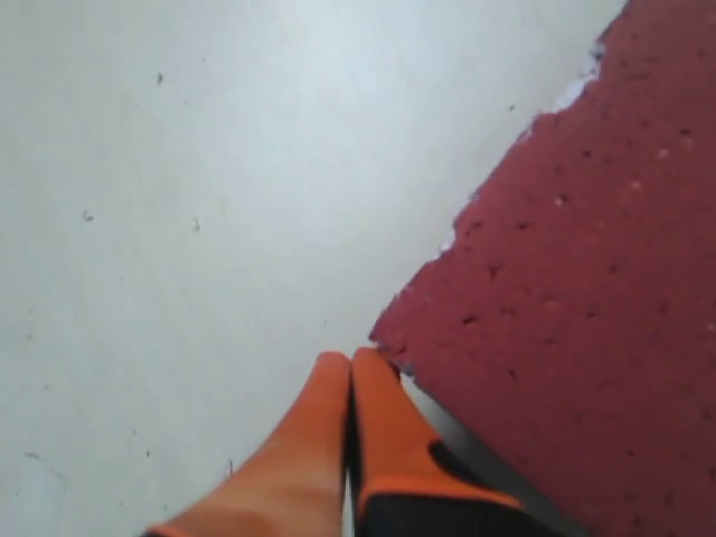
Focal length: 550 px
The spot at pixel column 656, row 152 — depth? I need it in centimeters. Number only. 9.4
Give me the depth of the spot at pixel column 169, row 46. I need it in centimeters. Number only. 20.3
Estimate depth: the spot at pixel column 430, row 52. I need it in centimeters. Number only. 17.2
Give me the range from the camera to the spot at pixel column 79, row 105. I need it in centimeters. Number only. 21.2
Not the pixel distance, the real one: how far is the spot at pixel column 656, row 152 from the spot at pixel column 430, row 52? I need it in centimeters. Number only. 9.5
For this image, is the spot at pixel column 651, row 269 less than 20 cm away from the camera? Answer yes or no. Yes
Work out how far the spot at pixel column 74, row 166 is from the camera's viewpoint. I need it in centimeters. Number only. 20.8
